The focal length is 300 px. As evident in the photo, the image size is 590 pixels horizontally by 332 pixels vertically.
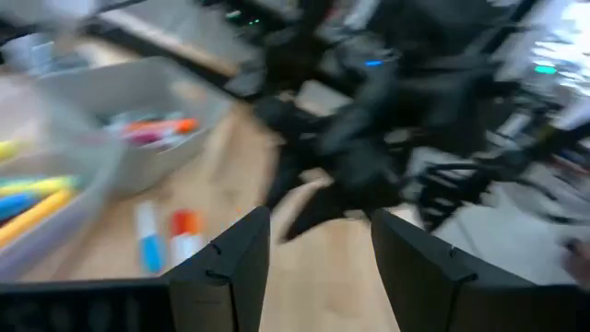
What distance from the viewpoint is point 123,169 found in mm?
310

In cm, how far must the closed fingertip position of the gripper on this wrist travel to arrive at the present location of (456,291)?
5.5

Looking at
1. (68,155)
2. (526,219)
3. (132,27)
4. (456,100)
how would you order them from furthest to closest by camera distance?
(526,219) > (132,27) > (68,155) > (456,100)

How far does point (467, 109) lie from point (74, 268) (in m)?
0.35

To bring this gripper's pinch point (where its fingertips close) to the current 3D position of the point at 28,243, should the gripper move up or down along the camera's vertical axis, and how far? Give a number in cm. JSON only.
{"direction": "down", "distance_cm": 4.1}

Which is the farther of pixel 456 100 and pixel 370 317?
pixel 370 317

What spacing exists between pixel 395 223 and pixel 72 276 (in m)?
0.29

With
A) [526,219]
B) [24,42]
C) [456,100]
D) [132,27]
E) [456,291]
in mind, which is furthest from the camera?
[526,219]

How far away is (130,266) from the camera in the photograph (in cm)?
28.2

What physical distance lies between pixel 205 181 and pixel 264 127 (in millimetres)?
204

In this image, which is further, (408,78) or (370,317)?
(370,317)

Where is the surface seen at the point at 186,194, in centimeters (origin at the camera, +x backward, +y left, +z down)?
(-38.3, 14.2, 3.3)

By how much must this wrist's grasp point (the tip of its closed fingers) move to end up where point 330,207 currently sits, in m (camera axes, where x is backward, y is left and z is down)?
(-0.197, -0.023, 0.021)

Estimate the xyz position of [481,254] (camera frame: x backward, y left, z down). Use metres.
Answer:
(-2.293, -1.425, 0.662)

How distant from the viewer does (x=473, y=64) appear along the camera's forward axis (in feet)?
0.73

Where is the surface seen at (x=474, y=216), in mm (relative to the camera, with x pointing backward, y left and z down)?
(-2768, -1649, 445)

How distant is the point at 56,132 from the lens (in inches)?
12.04

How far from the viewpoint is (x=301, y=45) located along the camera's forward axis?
0.57m

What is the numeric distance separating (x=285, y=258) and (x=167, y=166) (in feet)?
0.61

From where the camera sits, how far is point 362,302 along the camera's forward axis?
0.38 m

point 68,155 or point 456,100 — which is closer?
point 456,100

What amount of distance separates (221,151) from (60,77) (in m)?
0.22

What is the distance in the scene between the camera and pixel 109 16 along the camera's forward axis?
62.8 centimetres

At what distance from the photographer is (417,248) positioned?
75 millimetres

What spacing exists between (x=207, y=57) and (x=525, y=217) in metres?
3.81

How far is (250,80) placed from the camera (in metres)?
0.67

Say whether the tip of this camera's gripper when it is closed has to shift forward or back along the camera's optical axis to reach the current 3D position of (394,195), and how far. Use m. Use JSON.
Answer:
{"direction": "forward", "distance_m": 0.137}
